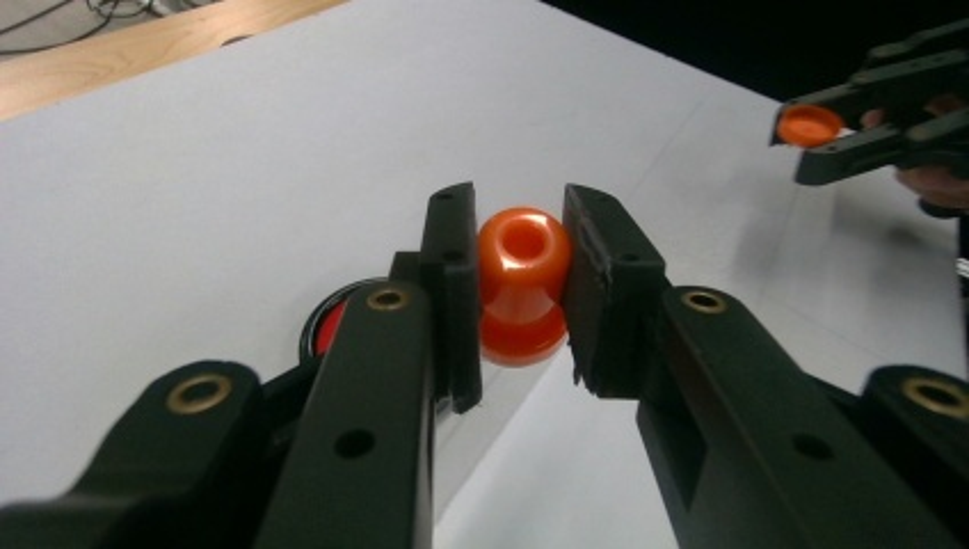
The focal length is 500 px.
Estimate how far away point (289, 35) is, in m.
0.37
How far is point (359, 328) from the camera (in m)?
0.07
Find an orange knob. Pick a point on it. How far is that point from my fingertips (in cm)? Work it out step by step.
Where the fingertips would meet: pixel (506, 253), depth ≈ 10.8 cm
Orange knob: pixel (522, 239), depth ≈ 10.1 cm
Ahead = object depth - fingertip depth = 10.1 - 10.8 = -0.7 cm
Right of the fingertips ≈ 0.3 cm
Down from the fingertips ≈ -0.3 cm
Distance = √(ahead² + right² + down²) = √((-0.7)² + 0.3² + (-0.3)²) = 0.8 cm
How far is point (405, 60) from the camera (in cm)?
37.6
